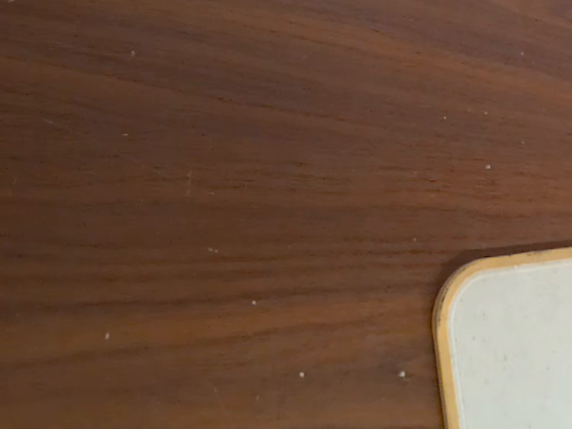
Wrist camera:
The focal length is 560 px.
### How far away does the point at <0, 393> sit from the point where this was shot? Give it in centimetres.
approx. 22.1 cm

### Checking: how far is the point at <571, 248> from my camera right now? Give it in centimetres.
approx. 23.4 cm

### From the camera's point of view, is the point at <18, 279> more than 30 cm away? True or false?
false

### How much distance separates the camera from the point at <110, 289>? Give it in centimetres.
approx. 22.7 cm

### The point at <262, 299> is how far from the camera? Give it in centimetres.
approx. 22.8 cm

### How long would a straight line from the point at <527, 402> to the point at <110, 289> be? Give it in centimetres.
approx. 16.2 cm

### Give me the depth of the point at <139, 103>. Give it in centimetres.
approx. 23.8 cm

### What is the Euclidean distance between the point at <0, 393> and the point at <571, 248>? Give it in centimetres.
approx. 21.4 cm

